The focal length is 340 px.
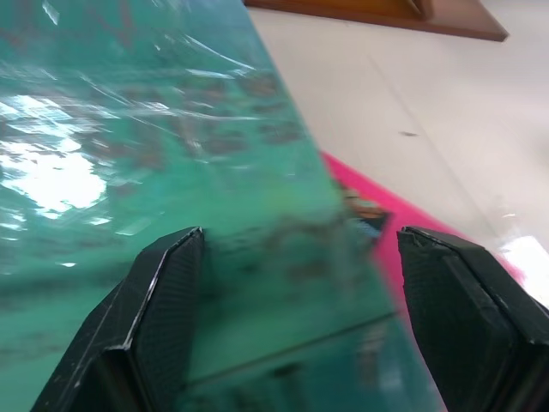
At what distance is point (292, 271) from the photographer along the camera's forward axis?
10.0 centimetres

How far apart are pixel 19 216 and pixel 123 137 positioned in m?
0.040

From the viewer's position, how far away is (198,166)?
0.382 ft

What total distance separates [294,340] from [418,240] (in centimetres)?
4.2

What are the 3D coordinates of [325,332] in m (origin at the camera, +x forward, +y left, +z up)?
(0.092, -0.015, -0.035)

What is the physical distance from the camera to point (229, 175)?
0.116 metres

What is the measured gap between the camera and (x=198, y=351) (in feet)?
0.285

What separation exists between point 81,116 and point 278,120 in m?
0.072

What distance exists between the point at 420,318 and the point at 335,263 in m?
0.029

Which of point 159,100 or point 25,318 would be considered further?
point 159,100

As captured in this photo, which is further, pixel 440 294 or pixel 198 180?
pixel 198 180

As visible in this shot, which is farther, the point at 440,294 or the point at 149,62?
the point at 149,62

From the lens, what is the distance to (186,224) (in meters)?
0.104

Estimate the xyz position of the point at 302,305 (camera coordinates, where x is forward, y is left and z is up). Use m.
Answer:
(0.095, -0.009, -0.028)

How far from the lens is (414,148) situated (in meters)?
0.216

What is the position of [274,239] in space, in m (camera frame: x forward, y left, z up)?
(0.106, -0.002, -0.010)

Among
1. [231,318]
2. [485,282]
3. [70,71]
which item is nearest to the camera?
[485,282]

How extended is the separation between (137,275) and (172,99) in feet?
0.274

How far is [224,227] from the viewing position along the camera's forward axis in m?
0.105

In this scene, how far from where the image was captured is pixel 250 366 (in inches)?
3.35

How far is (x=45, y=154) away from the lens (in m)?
0.107

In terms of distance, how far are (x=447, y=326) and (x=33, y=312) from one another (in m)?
0.097

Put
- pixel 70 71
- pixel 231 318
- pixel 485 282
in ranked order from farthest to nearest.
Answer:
pixel 70 71 > pixel 231 318 > pixel 485 282
